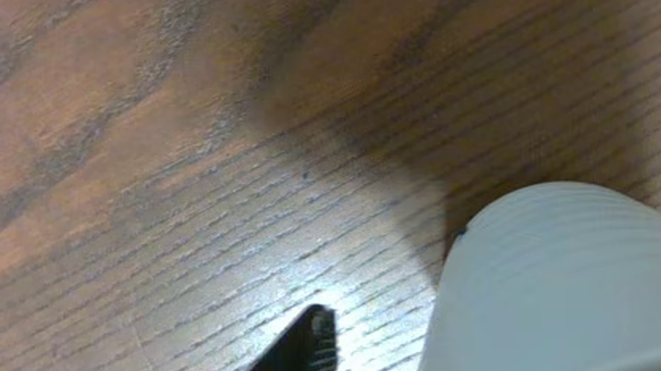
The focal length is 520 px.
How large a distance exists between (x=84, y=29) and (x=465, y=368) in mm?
113

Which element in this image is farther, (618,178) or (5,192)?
(5,192)

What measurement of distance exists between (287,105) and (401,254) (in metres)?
0.047

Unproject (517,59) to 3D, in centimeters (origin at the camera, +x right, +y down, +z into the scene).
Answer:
(4.4, -3.0, 11.6)

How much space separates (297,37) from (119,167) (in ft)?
0.183

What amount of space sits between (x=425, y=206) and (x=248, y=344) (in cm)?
6.1

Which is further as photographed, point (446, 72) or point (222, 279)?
point (222, 279)

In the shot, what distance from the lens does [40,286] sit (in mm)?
147

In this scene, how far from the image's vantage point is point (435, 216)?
0.128 meters

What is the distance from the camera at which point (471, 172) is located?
0.124 m

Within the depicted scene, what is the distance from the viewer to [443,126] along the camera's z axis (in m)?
0.122

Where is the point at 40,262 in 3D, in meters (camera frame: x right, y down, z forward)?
(-0.076, 0.020, 0.145)

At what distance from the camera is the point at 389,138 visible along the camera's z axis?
0.409 ft

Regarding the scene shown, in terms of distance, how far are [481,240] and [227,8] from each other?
79 mm

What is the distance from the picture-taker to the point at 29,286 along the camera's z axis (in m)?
0.147

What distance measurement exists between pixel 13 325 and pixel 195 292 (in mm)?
52

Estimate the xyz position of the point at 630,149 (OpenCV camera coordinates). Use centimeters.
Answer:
(7.3, -0.9, 11.8)

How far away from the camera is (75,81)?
5.14 inches

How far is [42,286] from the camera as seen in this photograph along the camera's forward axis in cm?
14.7

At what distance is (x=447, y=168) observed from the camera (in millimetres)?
125

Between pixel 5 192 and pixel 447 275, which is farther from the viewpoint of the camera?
pixel 5 192
